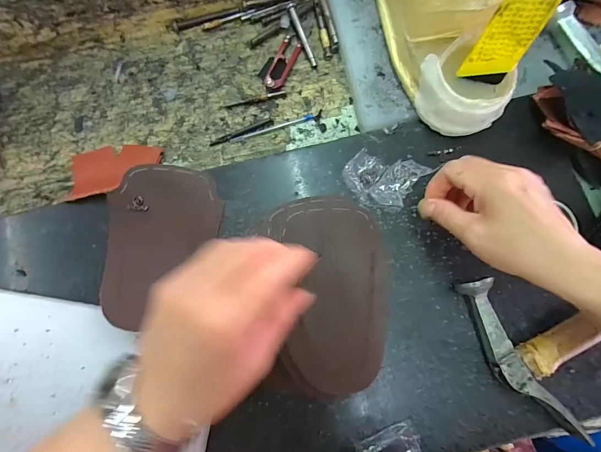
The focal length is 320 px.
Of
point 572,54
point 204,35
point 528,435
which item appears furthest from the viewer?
point 204,35

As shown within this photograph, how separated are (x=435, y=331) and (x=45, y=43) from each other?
1.781 ft

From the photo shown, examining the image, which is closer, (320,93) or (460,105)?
(460,105)

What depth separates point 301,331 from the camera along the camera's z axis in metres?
0.286

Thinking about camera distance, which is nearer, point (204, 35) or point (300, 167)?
point (300, 167)

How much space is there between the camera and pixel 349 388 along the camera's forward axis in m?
0.278

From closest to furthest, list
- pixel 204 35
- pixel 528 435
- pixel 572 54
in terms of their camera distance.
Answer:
pixel 528 435 < pixel 572 54 < pixel 204 35

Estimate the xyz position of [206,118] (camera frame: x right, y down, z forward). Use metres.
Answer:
(-0.111, -0.125, 0.374)

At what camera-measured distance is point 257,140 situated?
0.369 meters

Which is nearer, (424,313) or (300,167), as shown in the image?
(424,313)

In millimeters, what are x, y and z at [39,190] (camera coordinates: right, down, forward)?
(-295, -40, 356)

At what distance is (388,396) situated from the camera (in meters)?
0.282

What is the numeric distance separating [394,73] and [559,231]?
22.6 centimetres

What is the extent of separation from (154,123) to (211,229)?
161mm

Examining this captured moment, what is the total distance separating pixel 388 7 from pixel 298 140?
167 mm

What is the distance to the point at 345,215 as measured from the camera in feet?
1.012

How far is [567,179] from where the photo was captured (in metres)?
0.332

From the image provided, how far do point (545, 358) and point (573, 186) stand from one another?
0.175 m

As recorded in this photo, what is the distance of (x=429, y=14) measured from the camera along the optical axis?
28.8cm

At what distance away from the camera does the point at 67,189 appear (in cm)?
35.8

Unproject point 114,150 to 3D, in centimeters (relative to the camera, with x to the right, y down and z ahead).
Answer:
(-21.4, -8.6, 36.4)

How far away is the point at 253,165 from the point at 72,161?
8.39 inches

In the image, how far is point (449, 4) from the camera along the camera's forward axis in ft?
0.917
